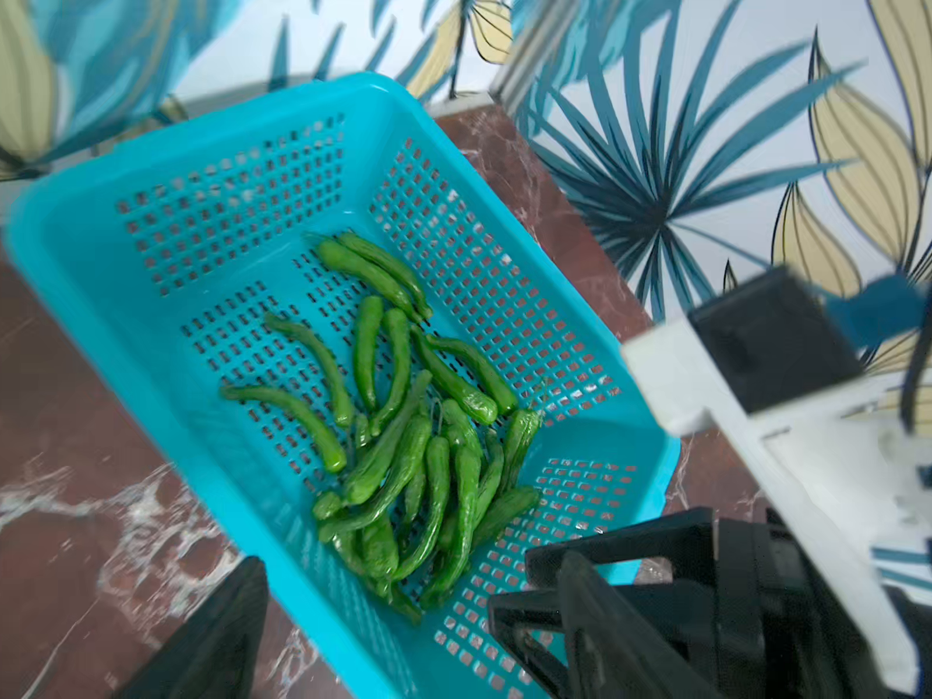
**Which direction, right or left, would a robot push the pepper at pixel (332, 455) to get it to the teal basket at pixel (161, 241)? Format: JSON**
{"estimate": "left"}

**moving the gripper 9.1 cm forward: do the fingertips end up past the teal basket at pixel (161, 241)? Format: JSON**
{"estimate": false}

**what vertical direction in the picture gets the gripper away from the teal basket at pixel (161, 241), down or up? Format: JSON**
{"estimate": "down"}

